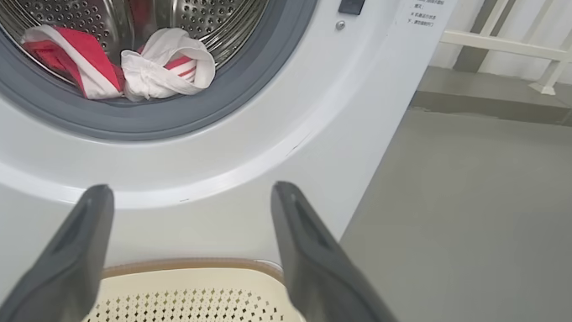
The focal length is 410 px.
- the surface at column 190, row 307 range from camera: 542 mm
- distance from camera to the surface at column 419, row 292: 774 mm
- depth reading for the surface at column 315, row 161: 472 mm
- camera-to-surface at column 313, row 154 distance: 465 mm
- depth excess of the surface at column 546, row 235 over the surface at column 196, row 75: 557 mm
